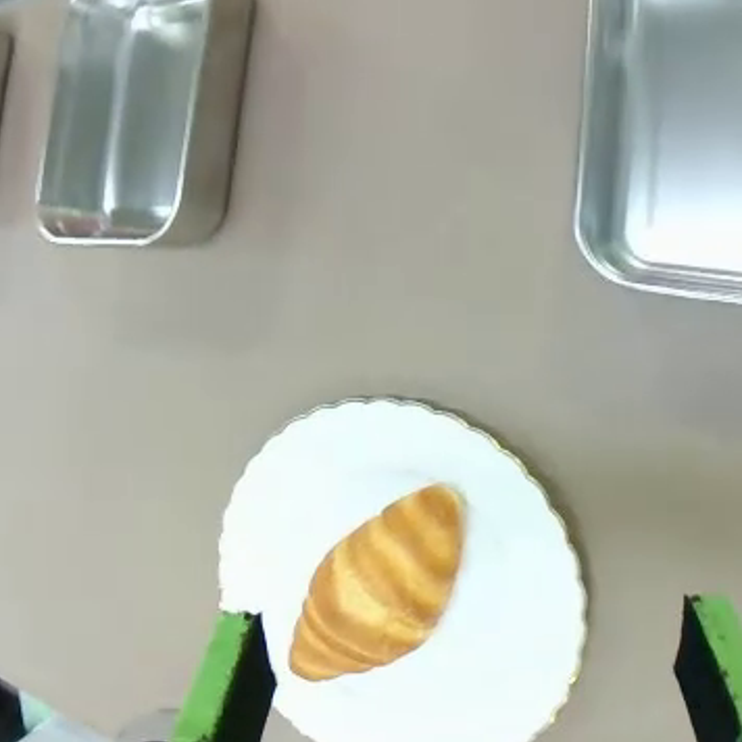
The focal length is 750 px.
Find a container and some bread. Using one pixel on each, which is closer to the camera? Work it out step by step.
Container: at (726, 132), depth ≈ 32.8 cm
Bread: at (378, 584), depth ≈ 37.9 cm
Depths: 32.8 < 37.9
Answer: container
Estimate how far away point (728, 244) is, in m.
0.34
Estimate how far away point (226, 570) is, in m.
0.45
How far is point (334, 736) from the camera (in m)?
0.43
